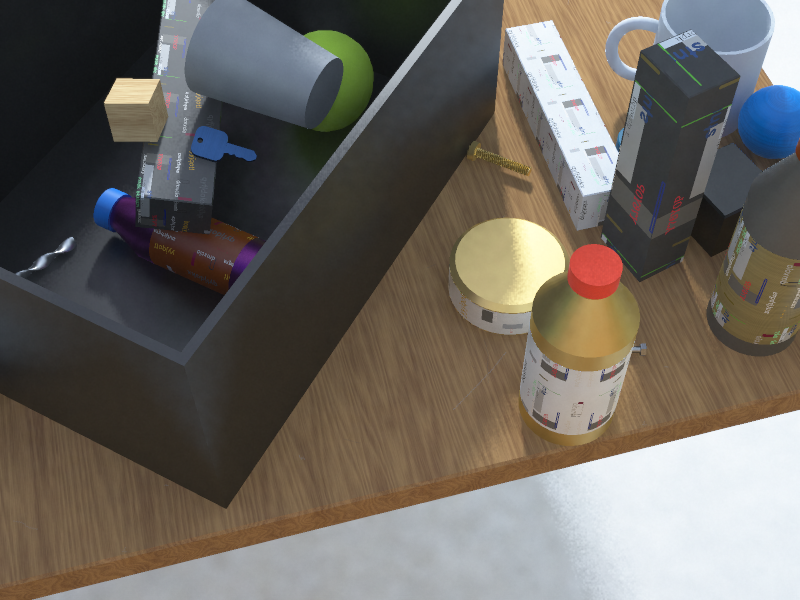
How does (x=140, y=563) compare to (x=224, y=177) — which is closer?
(x=140, y=563)

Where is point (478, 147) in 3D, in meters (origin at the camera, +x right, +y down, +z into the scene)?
(0.062, -0.120, 0.905)

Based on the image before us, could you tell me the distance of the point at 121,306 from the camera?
82.6 centimetres

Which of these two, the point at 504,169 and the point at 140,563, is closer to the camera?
the point at 140,563

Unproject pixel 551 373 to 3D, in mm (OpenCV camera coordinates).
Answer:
(92, 45, 701)

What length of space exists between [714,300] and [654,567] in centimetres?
90.2

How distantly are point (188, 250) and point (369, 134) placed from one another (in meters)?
0.17

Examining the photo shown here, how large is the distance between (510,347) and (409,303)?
8.0 cm

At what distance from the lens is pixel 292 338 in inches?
28.53

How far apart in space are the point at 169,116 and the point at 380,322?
207mm

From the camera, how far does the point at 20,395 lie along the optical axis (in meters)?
0.77

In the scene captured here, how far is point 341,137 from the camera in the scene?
92.2 cm

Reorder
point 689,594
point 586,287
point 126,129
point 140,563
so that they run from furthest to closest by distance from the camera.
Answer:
1. point 689,594
2. point 126,129
3. point 140,563
4. point 586,287

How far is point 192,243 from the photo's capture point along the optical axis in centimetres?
80.3

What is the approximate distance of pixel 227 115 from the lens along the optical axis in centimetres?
93.8

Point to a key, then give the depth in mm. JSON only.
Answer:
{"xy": [217, 146], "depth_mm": 791}

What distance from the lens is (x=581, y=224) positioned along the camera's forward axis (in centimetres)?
86.3

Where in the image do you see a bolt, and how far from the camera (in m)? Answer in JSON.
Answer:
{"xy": [496, 159], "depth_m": 0.898}

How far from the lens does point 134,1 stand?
940 mm
